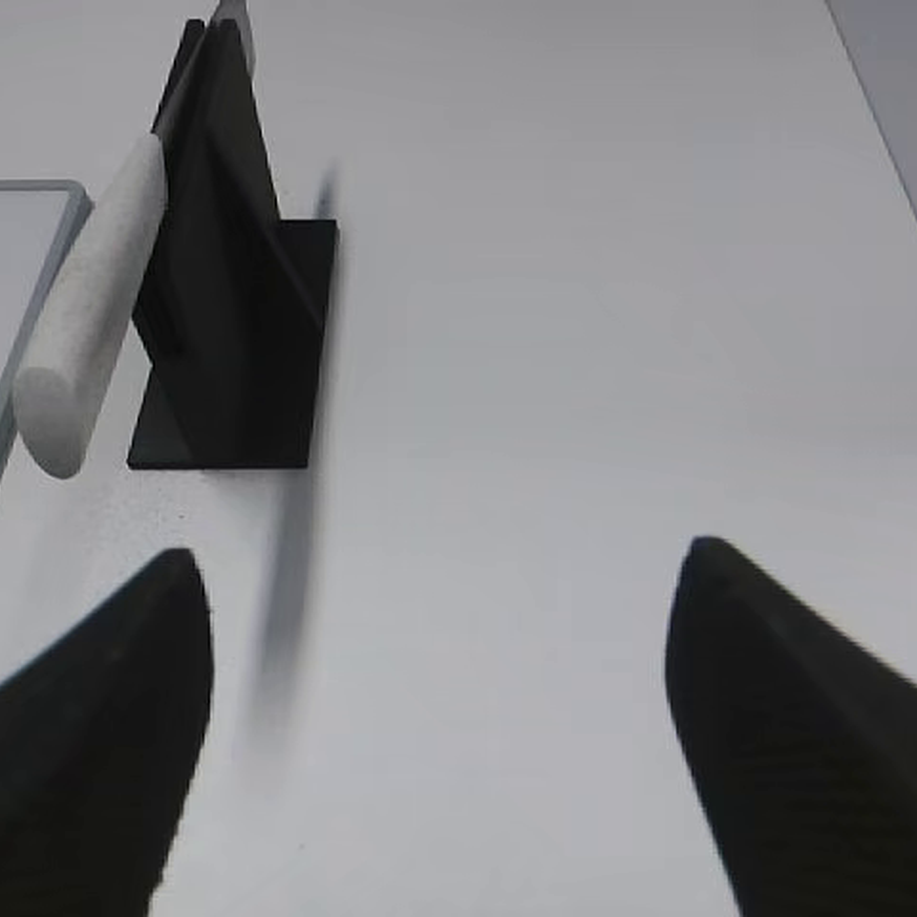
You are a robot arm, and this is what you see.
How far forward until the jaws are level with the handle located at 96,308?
The handle located at 96,308: 0.156 m.

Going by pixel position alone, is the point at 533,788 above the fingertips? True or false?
False.

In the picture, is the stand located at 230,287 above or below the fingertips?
In the picture, the stand located at 230,287 is above the fingertips.

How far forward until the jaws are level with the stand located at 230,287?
The stand located at 230,287: 0.279 m.

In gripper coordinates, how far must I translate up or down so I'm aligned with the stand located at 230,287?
The gripper should go 0.036 m down.

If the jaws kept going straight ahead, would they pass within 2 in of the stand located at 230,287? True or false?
false

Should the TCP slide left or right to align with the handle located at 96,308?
Left, no doubt.

